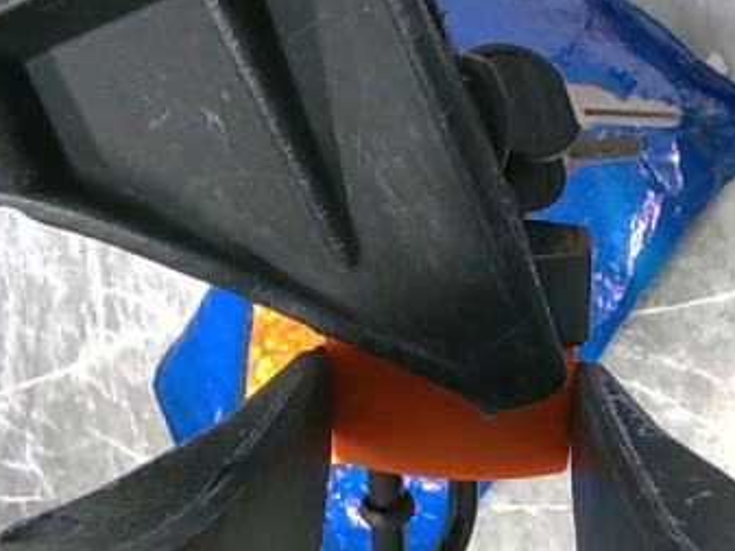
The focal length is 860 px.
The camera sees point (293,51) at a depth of 118 mm.
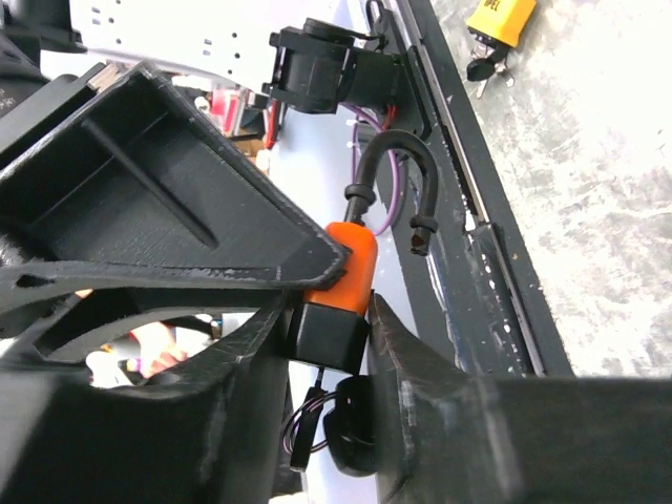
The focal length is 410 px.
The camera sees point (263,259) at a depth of 111 mm.
